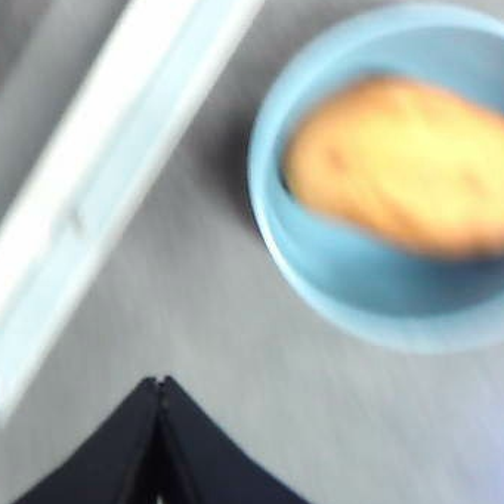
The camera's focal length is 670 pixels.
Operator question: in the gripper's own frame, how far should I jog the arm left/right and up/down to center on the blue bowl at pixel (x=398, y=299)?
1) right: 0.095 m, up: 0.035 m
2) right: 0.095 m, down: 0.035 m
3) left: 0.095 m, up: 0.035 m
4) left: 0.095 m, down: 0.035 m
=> 2) right: 0.095 m, down: 0.035 m
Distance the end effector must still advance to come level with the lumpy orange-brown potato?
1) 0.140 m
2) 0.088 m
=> 1) 0.140 m
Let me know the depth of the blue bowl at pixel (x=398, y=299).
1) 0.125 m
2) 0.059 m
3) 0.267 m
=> 3) 0.267 m
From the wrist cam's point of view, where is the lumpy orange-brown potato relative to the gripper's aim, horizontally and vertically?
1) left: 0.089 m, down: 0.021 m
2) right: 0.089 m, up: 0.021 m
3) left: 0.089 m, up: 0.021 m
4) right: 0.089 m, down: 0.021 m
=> 2) right: 0.089 m, up: 0.021 m
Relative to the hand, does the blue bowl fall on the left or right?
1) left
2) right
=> 2) right
